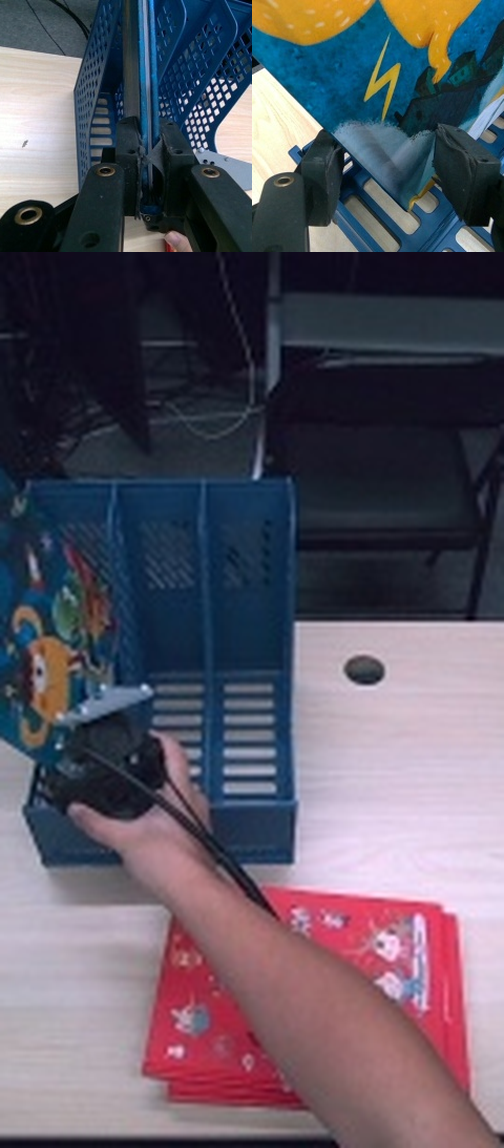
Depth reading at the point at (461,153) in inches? around 3.0 inches
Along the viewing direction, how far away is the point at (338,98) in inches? around 3.2 inches
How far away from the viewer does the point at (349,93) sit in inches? around 3.2 inches
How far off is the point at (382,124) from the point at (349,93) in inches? around 0.8 inches
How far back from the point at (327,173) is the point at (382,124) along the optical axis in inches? around 0.9 inches
